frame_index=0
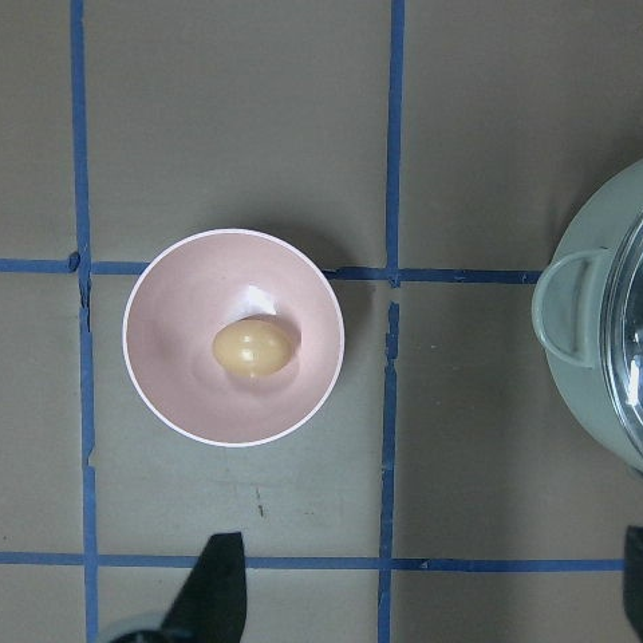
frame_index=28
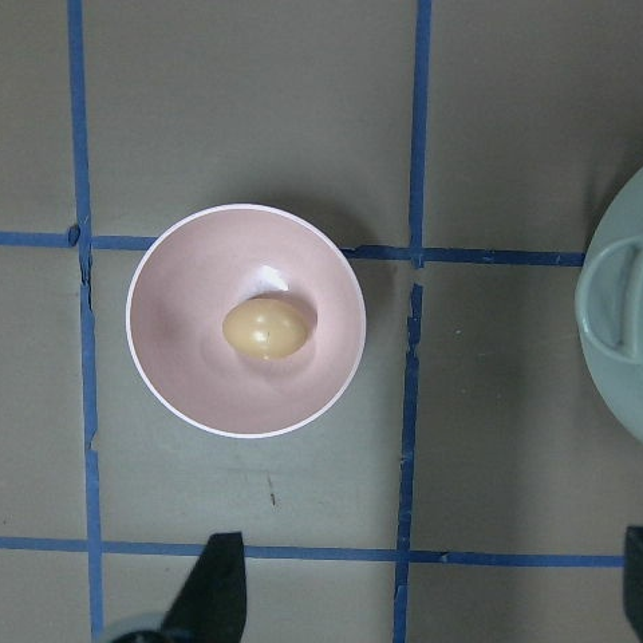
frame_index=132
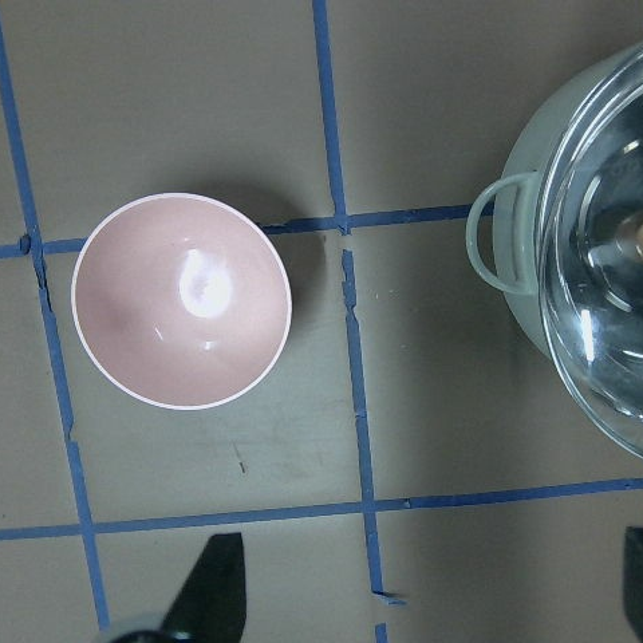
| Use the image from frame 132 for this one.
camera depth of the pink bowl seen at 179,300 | 0.482 m |
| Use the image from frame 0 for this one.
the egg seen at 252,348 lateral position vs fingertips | Left by 0.108 m |
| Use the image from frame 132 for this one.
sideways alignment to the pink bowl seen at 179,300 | Left by 0.171 m |
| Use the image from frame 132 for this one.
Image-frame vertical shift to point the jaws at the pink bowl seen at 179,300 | Up |
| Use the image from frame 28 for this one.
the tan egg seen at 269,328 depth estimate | 0.416 m |
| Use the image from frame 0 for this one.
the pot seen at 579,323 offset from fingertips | Right by 0.106 m; up by 0.033 m; forward by 0.223 m |
